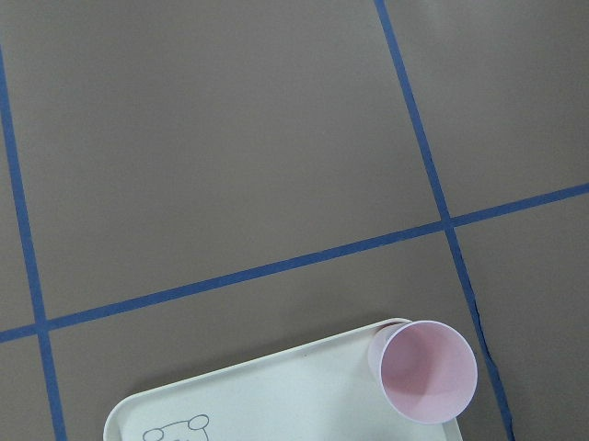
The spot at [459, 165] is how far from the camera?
I'd say 44.0 cm.
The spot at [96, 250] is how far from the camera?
I'd say 40.7 cm.
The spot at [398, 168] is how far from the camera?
I'd say 43.6 cm.
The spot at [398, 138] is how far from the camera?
I'd say 44.1 cm.
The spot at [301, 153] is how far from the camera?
I'd say 43.2 cm.
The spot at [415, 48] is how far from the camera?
I'd say 45.7 cm.
